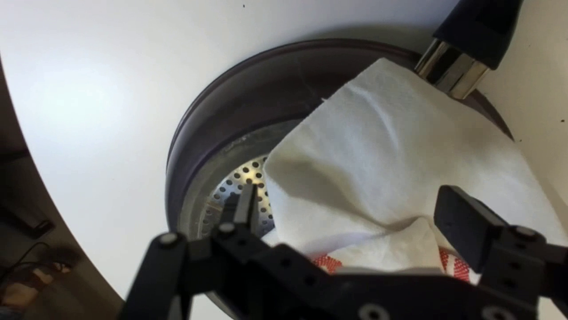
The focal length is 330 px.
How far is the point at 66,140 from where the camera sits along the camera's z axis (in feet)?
1.056

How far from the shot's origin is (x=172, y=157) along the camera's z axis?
0.271 metres

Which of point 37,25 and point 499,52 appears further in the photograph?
point 37,25

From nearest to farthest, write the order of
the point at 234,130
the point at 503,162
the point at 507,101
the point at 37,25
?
the point at 503,162
the point at 234,130
the point at 507,101
the point at 37,25

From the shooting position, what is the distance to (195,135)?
0.244 m

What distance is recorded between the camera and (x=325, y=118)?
0.189 m

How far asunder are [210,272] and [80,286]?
190.6cm

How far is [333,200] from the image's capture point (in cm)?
19.8

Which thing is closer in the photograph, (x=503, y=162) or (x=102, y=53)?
(x=503, y=162)

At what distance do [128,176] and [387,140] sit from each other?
0.867 feet

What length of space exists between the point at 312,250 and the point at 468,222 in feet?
0.337

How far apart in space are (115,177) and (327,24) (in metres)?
0.254

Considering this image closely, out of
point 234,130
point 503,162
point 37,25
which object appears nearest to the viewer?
point 503,162

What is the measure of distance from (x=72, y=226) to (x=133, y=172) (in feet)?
0.386

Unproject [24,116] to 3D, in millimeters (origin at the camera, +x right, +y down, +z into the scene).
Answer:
(-253, -43, 317)

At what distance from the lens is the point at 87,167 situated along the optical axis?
33.3cm

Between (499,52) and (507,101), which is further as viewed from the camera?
(507,101)

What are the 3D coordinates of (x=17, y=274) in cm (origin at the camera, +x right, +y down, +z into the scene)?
(-125.8, 53.3, 153.1)

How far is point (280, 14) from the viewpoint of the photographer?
0.246 m

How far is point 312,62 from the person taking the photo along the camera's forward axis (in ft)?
0.748

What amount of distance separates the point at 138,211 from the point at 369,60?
0.908 ft

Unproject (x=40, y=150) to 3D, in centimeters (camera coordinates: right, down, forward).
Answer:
(-25.0, -1.0, 33.2)

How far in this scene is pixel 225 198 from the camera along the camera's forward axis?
24.2 centimetres
